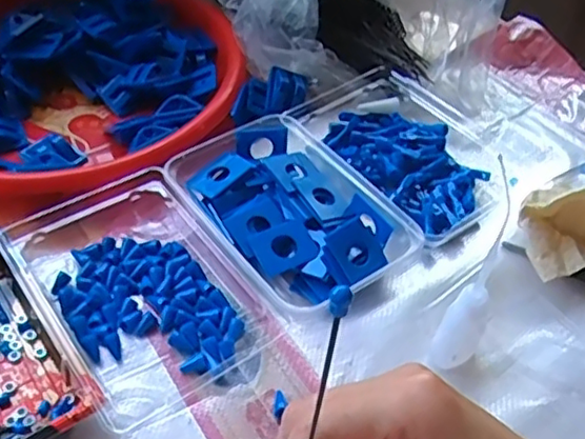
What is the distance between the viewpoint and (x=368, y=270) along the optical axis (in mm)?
432

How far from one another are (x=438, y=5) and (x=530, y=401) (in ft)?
1.246

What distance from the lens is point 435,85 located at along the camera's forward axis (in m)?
0.558

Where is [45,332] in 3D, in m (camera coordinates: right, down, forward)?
(-0.154, 0.070, 0.410)

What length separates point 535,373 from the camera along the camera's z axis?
40.2 cm

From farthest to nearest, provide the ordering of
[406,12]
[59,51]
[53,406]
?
[406,12] → [59,51] → [53,406]

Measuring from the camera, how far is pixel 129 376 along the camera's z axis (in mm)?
398

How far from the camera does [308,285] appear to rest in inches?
17.11

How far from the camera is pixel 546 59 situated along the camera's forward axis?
2.094ft

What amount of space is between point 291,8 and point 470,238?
251mm

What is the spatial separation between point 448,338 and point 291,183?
0.156 metres

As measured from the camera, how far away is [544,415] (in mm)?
385

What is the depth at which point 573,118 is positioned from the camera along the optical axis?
1.932 ft

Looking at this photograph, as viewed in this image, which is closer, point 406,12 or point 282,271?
point 282,271

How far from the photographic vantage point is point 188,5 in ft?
2.062

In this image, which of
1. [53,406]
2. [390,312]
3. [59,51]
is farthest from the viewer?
[59,51]

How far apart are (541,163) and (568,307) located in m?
0.153

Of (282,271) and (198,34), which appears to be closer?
(282,271)

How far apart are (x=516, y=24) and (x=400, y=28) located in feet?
0.385

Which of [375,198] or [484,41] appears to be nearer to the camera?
[375,198]

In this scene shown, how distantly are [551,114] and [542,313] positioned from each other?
0.233 meters

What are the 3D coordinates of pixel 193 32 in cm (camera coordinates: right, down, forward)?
(-9.4, -17.8, 62.2)

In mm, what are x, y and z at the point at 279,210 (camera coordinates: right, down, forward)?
(-9, -7, 461)
